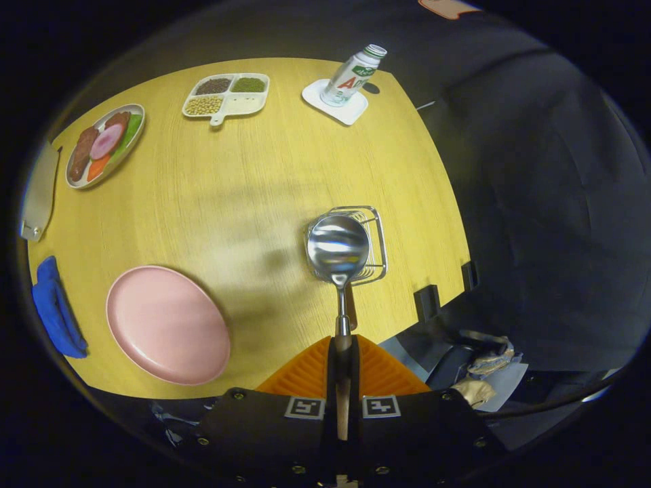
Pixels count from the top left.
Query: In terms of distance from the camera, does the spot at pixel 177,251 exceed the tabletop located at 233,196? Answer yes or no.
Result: no
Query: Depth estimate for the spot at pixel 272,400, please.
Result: 63 mm
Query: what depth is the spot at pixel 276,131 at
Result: 342 mm
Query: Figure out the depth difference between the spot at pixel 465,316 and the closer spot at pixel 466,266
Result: 474 mm
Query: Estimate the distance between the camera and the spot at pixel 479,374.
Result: 751 mm
